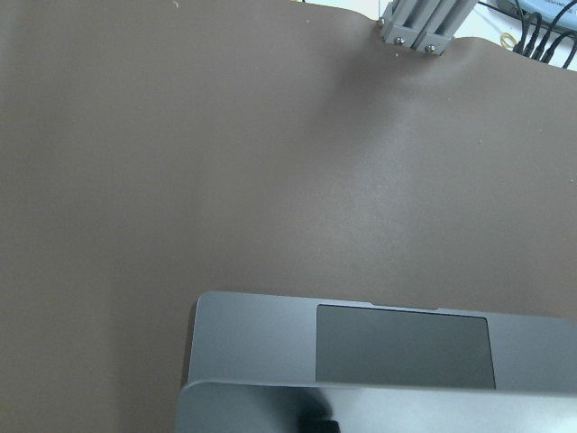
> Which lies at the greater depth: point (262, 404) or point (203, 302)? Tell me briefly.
Of point (262, 404) and point (203, 302), the more distant from the viewpoint is point (203, 302).
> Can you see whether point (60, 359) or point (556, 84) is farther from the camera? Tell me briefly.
Of point (60, 359) and point (556, 84), the one with the larger depth is point (556, 84).
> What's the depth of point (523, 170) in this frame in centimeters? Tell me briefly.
Along the camera's viewing axis, point (523, 170) is 39.8cm out.
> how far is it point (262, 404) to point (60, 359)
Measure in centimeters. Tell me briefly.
Point (262, 404) and point (60, 359) are 14.1cm apart.
